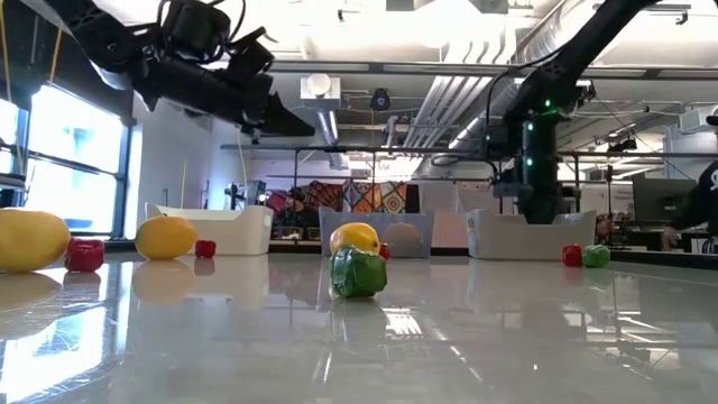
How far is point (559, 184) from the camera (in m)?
0.61
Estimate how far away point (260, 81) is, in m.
0.41
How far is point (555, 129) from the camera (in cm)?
60.8
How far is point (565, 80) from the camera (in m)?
0.59
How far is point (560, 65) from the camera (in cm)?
58.5
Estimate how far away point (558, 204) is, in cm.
61.2
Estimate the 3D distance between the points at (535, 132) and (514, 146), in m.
0.06
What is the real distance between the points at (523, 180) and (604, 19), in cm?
25.9
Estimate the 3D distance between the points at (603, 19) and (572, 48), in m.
0.05
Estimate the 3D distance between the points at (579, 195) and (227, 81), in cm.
60.1
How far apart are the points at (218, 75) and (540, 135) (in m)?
0.50
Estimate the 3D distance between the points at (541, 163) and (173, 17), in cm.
58.0
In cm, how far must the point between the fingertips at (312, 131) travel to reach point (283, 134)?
4.7
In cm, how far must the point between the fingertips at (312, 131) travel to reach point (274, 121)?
5.8
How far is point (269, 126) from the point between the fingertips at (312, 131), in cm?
6.6
